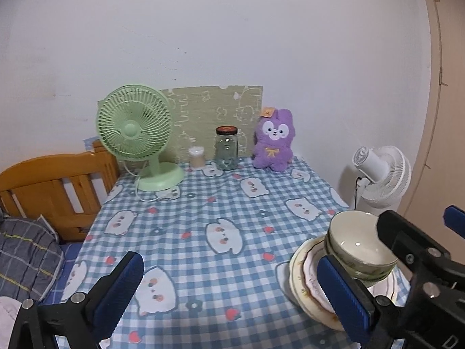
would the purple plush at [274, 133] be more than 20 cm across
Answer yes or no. No.
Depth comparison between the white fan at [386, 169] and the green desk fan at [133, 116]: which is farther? white fan
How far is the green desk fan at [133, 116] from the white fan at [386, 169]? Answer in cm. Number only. 93.5
